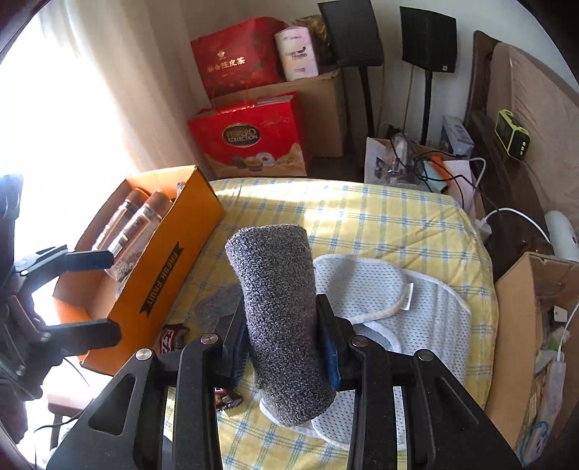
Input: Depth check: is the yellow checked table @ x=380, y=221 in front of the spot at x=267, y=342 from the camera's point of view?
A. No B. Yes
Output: A
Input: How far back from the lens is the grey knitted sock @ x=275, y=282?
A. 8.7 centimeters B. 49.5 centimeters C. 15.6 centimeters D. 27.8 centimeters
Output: A
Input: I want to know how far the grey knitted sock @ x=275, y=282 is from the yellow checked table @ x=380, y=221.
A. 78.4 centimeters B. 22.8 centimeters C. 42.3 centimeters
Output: B
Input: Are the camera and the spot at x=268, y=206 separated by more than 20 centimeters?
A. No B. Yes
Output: B
